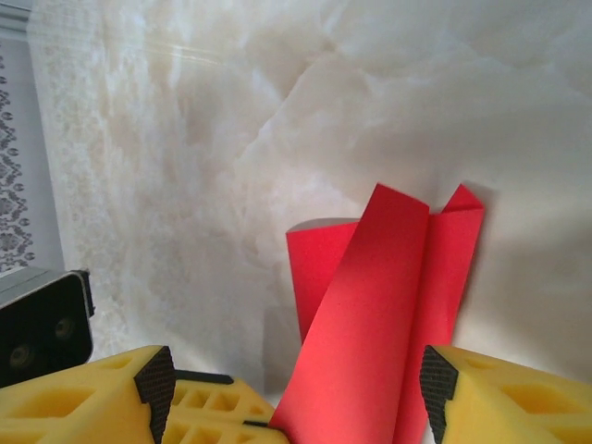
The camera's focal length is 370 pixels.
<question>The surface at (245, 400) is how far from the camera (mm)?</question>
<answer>145</answer>
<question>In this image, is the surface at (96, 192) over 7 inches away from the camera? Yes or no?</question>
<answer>yes</answer>
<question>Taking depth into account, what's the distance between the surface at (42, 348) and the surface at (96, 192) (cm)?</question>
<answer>29.7</answer>
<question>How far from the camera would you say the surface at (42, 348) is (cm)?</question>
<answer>13.7</answer>
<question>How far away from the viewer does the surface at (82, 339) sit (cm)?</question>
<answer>15.8</answer>
